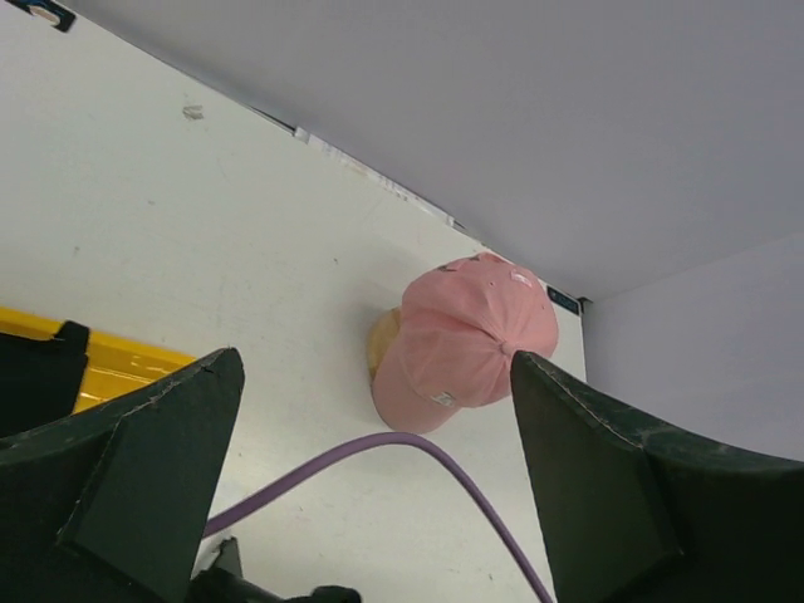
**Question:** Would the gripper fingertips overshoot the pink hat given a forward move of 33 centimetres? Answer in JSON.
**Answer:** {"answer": true}

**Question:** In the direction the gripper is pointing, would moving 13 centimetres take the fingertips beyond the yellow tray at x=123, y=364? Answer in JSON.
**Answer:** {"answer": false}

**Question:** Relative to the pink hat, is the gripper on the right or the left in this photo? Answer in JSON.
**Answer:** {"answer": "left"}

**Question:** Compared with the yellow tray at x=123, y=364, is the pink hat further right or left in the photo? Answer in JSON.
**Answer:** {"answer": "right"}

